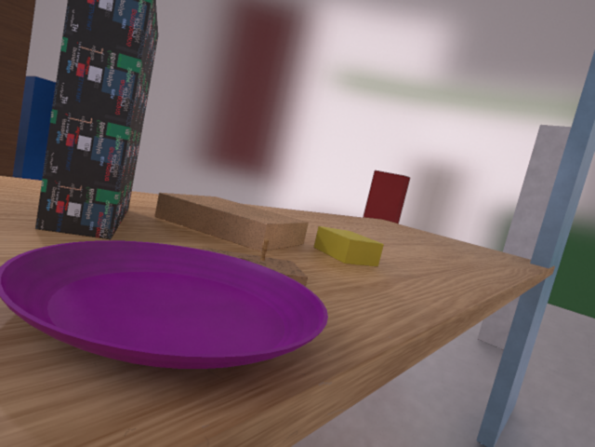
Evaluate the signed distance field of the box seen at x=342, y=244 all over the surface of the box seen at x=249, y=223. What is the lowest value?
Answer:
0.7 inches
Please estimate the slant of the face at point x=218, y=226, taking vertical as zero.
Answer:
0°
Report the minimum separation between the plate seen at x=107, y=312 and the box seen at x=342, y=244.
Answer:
8.8 inches
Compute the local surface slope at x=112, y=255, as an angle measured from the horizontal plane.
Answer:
38°
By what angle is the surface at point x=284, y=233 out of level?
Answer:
90°
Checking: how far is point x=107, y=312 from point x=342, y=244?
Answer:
14.4 inches
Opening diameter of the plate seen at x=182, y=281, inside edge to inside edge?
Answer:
7.3 inches
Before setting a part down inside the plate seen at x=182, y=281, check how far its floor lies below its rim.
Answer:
0.7 inches
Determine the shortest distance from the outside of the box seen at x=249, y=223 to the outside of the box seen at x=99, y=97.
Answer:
1.4 inches
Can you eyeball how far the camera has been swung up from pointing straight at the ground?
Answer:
83°
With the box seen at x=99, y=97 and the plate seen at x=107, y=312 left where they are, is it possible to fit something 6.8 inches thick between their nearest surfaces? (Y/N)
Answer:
N
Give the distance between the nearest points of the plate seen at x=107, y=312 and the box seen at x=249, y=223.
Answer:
5.8 inches
